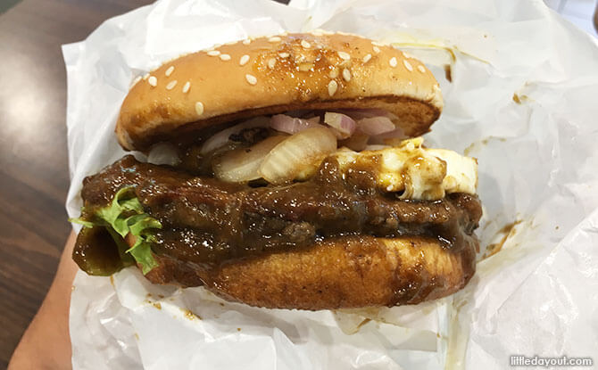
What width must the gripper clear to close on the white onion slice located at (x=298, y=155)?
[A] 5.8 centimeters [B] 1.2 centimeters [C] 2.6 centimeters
[B]
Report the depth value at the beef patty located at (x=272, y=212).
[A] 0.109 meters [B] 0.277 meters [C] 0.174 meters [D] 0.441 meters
[C]
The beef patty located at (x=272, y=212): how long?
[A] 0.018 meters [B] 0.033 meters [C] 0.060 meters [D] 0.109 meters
[D]
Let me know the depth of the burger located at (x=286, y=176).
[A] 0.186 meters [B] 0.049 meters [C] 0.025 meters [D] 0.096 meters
[A]
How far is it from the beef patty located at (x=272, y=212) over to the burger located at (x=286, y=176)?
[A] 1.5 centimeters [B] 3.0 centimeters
[A]
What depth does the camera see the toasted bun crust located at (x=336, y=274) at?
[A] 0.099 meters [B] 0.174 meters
[B]
